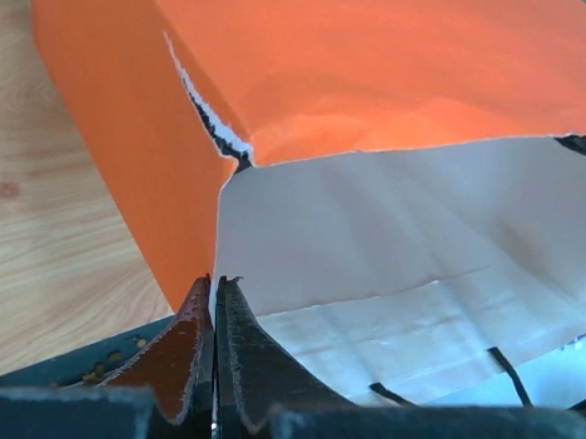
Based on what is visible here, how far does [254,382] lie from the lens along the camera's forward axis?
80 mm

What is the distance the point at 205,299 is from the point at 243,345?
0.03 meters

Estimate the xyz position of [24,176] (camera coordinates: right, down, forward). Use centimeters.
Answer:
(-16.6, -2.6, 31.4)

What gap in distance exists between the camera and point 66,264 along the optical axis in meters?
0.34

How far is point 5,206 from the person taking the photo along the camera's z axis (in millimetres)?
311

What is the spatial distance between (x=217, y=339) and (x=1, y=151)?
26.8 cm

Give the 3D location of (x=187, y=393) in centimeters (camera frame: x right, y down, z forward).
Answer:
(-1.5, 2.4, 7.3)

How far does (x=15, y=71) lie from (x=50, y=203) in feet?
0.27

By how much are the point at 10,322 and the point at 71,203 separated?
0.281ft

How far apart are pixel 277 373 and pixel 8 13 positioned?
11.99 inches

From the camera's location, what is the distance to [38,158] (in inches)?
12.50

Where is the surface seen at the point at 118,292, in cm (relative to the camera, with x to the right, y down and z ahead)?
(-12.0, 5.0, 35.8)

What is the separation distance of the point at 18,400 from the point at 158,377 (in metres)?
0.05

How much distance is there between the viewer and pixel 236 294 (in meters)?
0.13

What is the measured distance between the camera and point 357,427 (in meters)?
0.03

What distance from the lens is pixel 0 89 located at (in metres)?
0.30

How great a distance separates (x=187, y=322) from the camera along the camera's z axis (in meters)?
0.11

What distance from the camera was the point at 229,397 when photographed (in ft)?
0.24
